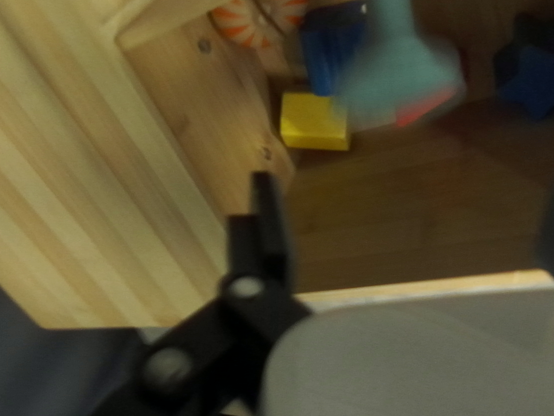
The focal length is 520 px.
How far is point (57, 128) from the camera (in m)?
0.226
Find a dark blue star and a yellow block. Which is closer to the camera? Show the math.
Dark blue star: at (543, 73), depth ≈ 25.3 cm
Yellow block: at (314, 122), depth ≈ 31.5 cm
Comparison: 25.3 < 31.5
Answer: dark blue star
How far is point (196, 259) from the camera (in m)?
0.253
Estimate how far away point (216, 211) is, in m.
0.231
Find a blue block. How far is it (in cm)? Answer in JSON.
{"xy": [328, 45], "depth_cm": 28.0}
